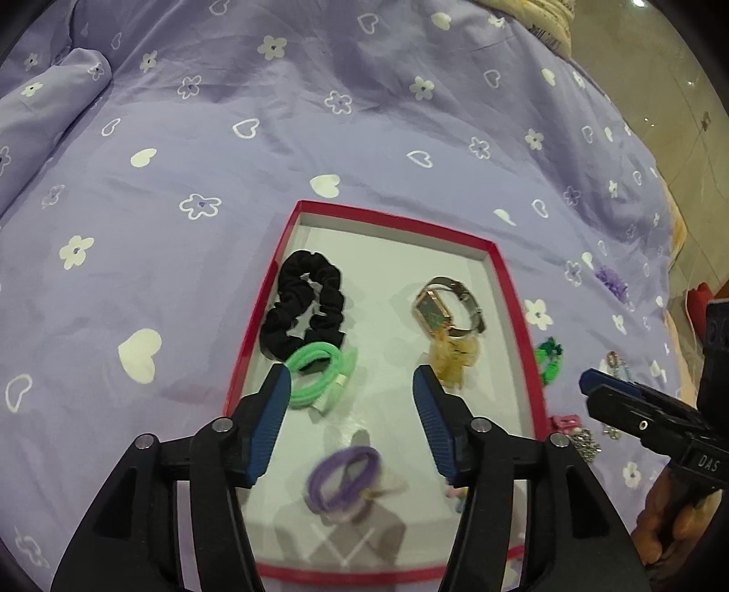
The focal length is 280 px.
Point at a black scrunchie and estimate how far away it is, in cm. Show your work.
Location: (295, 290)
Endpoints: (279, 300), (343, 320)
Size in pixels = √((343 - 279)² + (320 - 300)²) = 67 px
True size ≈ 4.8 cm
Depth = focal length × true size / size in pixels = 280 × 4.8 / 67 = 20.1 cm
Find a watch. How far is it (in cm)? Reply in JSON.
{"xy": [431, 311], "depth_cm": 21.7}
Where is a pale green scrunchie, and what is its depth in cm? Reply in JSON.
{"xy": [335, 377], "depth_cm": 16.9}
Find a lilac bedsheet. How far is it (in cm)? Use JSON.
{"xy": [137, 241], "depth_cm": 19.8}
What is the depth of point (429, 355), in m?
0.211
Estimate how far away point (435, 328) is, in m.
0.215
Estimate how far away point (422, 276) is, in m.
0.261
